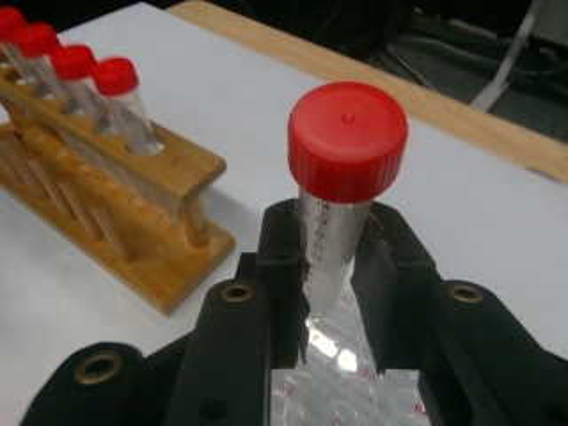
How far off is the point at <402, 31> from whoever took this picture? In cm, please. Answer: 182.8 centimetres
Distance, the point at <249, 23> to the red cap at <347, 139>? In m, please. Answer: 0.567 metres
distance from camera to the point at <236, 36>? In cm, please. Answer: 53.2 centimetres
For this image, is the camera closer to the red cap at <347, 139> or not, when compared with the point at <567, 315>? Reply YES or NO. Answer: YES
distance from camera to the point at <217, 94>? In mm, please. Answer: 408 millimetres
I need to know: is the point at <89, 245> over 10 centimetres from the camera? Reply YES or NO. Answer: YES
